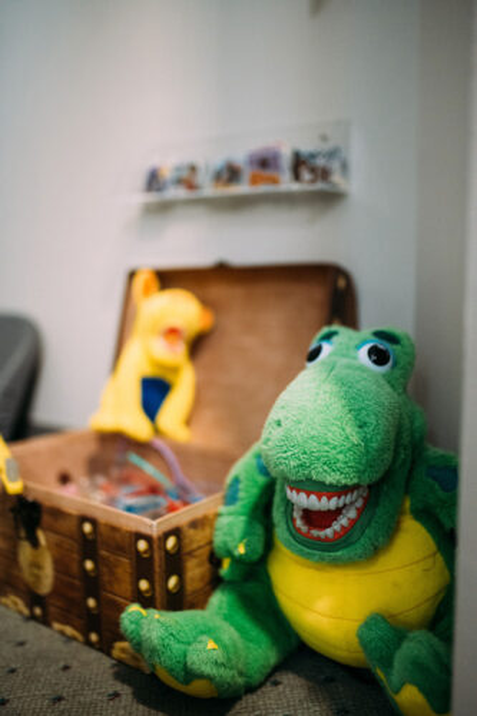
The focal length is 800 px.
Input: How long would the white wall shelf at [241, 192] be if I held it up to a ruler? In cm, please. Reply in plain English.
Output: It measures roughly 50 cm.
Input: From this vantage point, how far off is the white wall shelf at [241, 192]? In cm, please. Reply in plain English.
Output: The depth is 174 cm.
